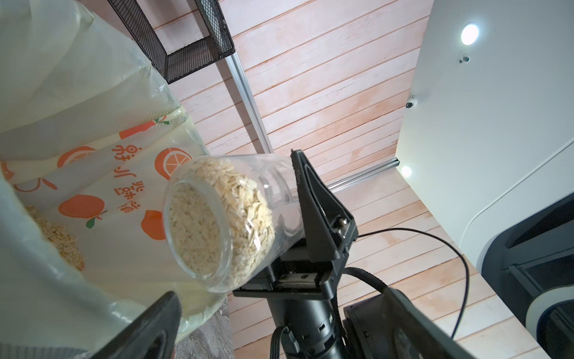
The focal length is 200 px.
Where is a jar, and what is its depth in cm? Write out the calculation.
Position in the image: (234, 220)
Endpoints: (222, 156), (243, 284)
Size in the image = sqrt((243 - 222)^2 + (284 - 156)^2) = 130 px
True size ≈ 7.0 cm
Depth = focal length * true size / size in the image = 200 * 7.0 / 130 = 10.8 cm
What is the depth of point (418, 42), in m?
0.618
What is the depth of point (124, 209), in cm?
29.0
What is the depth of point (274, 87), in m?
0.567
